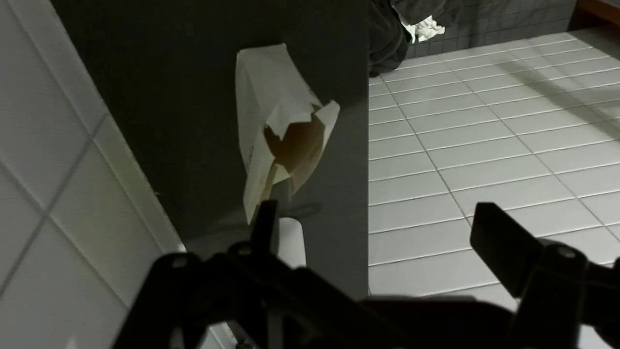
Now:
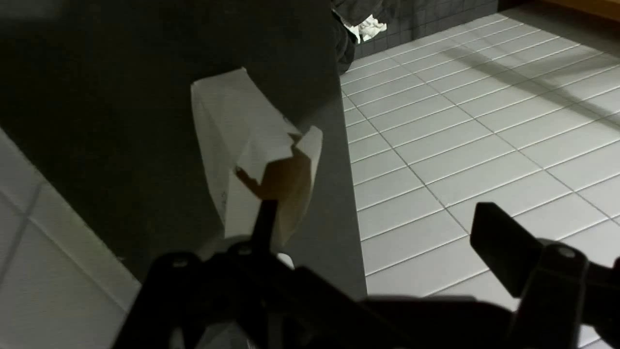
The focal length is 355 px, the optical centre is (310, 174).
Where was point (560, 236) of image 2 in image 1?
hidden
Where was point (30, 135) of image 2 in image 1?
[104, 73]
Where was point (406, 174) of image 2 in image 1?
[433, 178]
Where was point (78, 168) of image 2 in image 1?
[136, 107]
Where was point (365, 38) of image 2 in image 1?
[420, 38]
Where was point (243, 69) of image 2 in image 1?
[283, 44]
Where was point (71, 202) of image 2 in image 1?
[126, 136]
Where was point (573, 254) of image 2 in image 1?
on the gripper
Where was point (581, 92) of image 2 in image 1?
out of view
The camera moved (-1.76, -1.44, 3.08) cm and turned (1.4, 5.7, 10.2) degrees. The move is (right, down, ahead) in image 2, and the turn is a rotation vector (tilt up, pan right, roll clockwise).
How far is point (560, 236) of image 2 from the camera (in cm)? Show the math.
Match in image 1: hidden, so can't triangulate
Depth by eye ≈ 62.2 cm
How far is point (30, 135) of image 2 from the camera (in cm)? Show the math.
Match in image 1: (104, 73)
Lens distortion: small
With the camera's turn undone = (104, 73) rotated by (-1.4, -5.7, -10.2) degrees = (40, 119)
Disparity in y = 119 - 135 = -16 px
Pixels from centre = 119 - 174 = -55 px
Depth = (focal length * move down - pixels from centre * move ahead) / disparity = (355 * (-1.44) - (-55) * 3.08) / (-16) = (-511.2 - (-169.4)) / (-16) = -341.8 / (-16) = 21.4 cm
